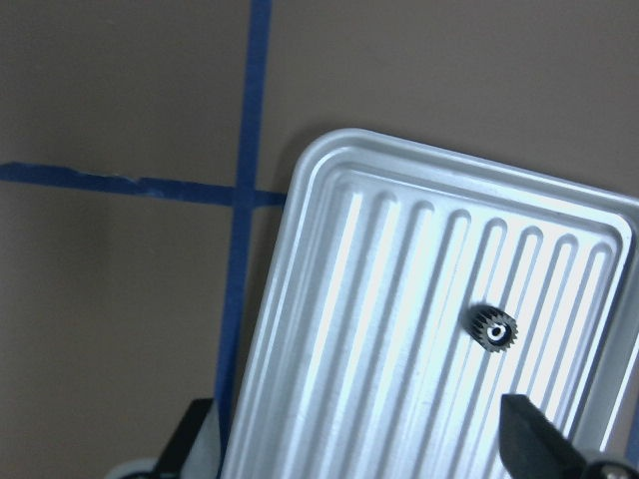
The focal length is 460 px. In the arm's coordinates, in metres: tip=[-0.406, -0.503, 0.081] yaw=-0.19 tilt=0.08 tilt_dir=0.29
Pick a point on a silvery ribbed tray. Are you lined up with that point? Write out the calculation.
Silvery ribbed tray: pixel (369, 383)
Spot straight below the gripper: (332, 335)
Offset right in the picture ≈ 0.020 m
Offset up in the picture ≈ -0.028 m
Picture right, in the arm's axes = (cos(yaw), sin(yaw)) = (cos(-0.19), sin(-0.19)) = (0.982, -0.189)
Picture up, in the arm's axes = (-sin(yaw), cos(yaw)) = (0.189, 0.982)
Move = offset right × picture right + offset up × picture up = 0.020 × (0.982, -0.189) + (-0.028) × (0.189, 0.982) = (0.014, -0.031) m
New position = tip + move = (-0.406, -0.503) + (0.014, -0.031) = (-0.392, -0.534) m
Length of the move = √(0.014² + (-0.031)²) = 0.034 m
Lined up (within 0.02 m)? 0.034 ≥ 0.02, so no
